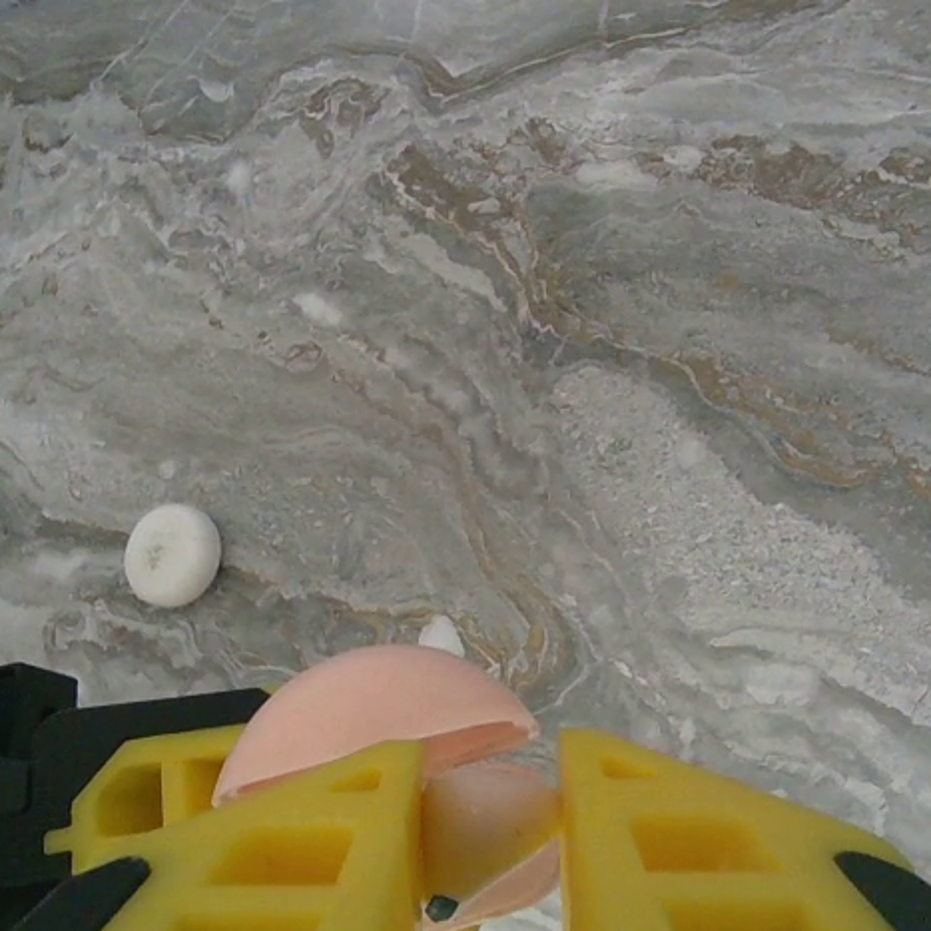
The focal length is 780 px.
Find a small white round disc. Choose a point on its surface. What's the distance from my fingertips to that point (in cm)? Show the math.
Where the fingertips would meet: at (491, 774), depth: about 9.3 cm
Small white round disc: at (172, 547), depth: about 36.3 cm
Forward = object depth - fingertip depth = 36.3 - 9.3 = 27.0 cm
Right of the fingertips: about -14.6 cm
Down from the fingertips: about -0.4 cm
Straight-line distance = sqrt(forward^2 + right^2 + down^2) = sqrt(27.0^2 + (-14.6)^2 + (-0.4)^2) = 30.7 cm
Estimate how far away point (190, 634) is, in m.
0.37
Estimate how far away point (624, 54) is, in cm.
36.8
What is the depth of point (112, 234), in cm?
46.5
